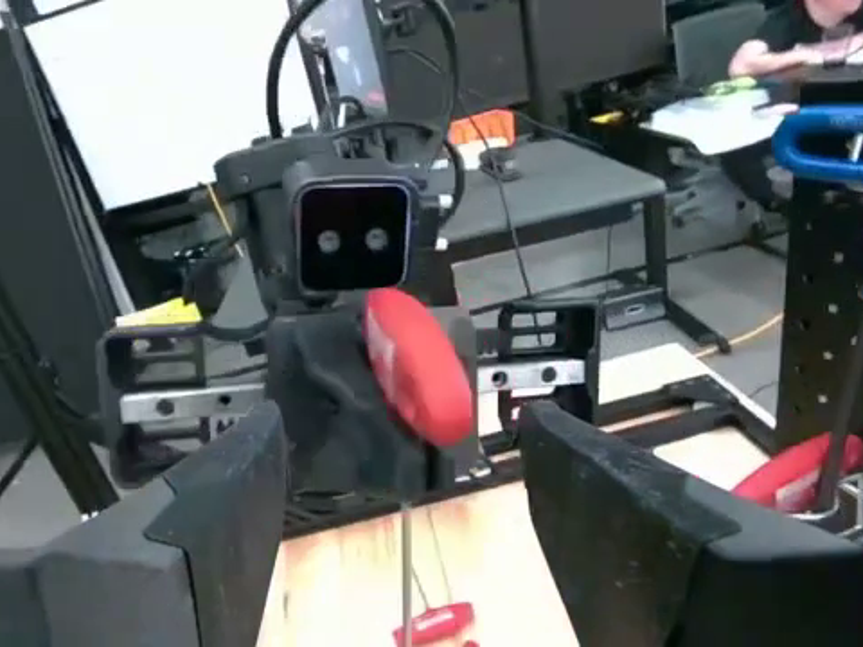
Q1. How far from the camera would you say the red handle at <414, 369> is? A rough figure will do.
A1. Approx. 13 centimetres.

